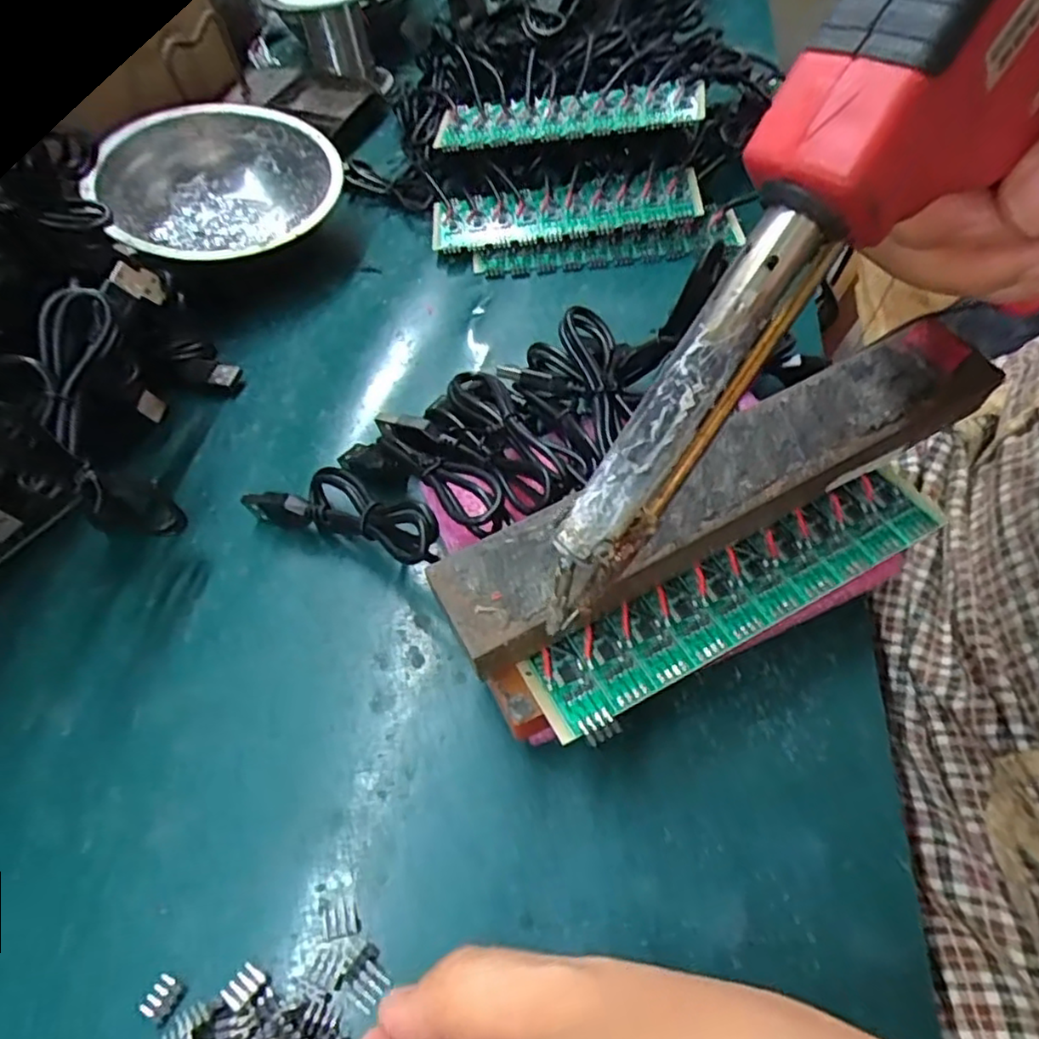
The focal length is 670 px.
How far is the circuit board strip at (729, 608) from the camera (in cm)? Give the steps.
Edge pixels: (542, 715), (924, 498)
Real span ≈ 13.4 cm
Span in the image = √((924 - 542)² + (715 - 498)²) = 439 px
Depth = focal length · real span / span in the image = 670 · 13.4 / 439 = 20.5 cm
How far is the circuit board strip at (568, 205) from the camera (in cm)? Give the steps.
Edge pixels: (432, 233), (701, 192)
Real span ≈ 14.6 cm
Span in the image = √((701 - 432)² + (233 - 192)²) = 272 px
Depth = focal length · real span / span in the image = 670 · 14.6 / 272 = 36.0 cm
